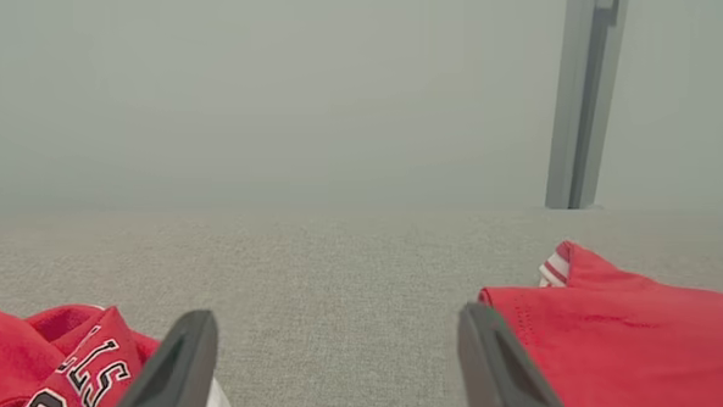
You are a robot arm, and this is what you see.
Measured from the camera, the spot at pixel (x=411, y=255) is 43.3 centimeters away.
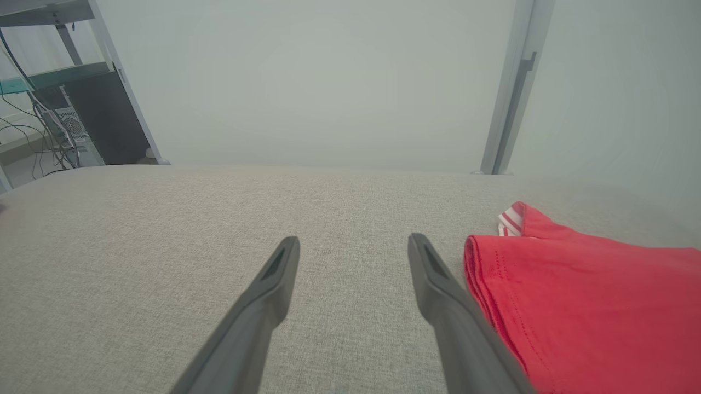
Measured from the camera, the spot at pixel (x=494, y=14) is 50.5 centimeters away.
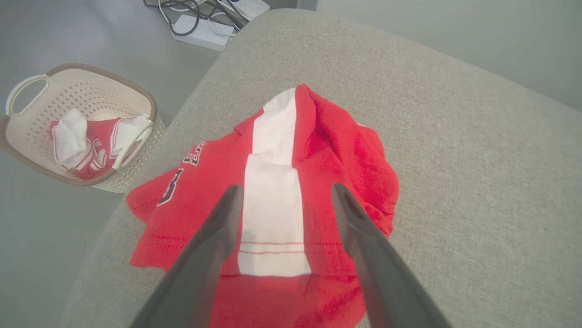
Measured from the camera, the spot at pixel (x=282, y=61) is 26.3 centimeters away.
